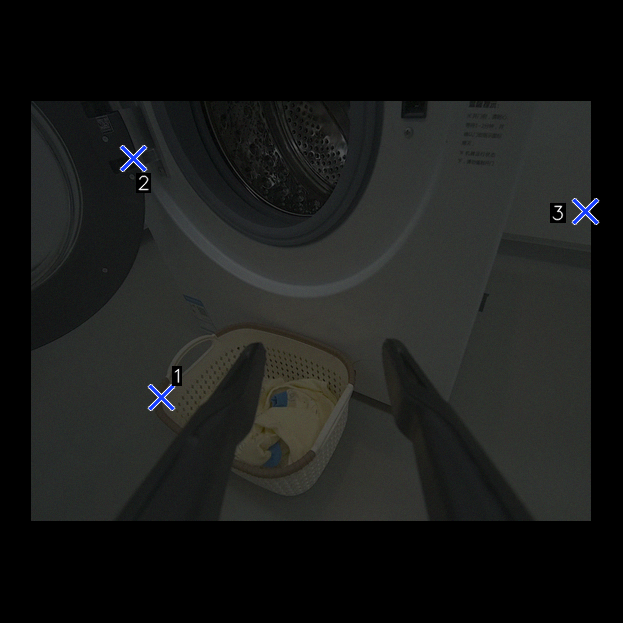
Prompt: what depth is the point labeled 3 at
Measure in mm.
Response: 689 millimeters

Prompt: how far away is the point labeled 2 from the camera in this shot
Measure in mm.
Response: 427 millimeters

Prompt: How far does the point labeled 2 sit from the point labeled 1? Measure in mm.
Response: 348 millimeters

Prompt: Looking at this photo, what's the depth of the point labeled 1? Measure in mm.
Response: 447 millimeters

